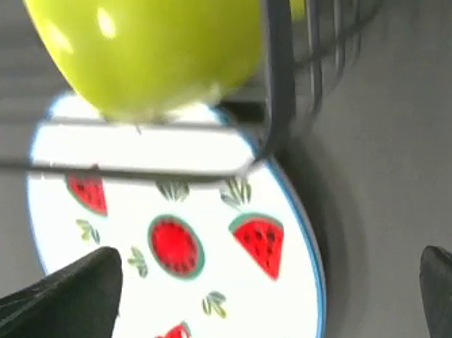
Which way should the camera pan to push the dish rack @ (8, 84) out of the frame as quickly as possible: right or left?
right
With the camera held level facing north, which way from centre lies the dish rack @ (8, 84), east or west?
west
